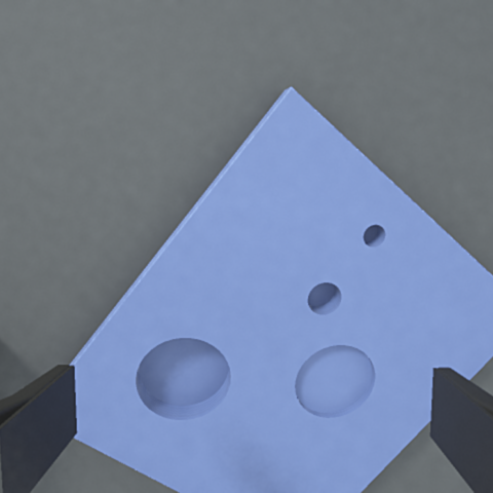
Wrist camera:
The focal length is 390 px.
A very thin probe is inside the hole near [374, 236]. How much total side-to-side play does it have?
~0.9 cm

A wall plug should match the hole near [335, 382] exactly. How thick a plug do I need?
~3.7 cm

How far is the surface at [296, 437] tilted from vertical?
~90 deg

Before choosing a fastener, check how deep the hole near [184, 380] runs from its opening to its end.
~1.0 cm

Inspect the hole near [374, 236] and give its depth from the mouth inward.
~0.7 cm

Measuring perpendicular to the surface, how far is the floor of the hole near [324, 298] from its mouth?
~0.9 cm

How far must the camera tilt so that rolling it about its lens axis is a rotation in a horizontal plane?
~17 deg

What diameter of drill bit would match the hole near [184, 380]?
~3.9 cm

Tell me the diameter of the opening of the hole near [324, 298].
~1.4 cm

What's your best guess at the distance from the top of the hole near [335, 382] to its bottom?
~0.3 cm

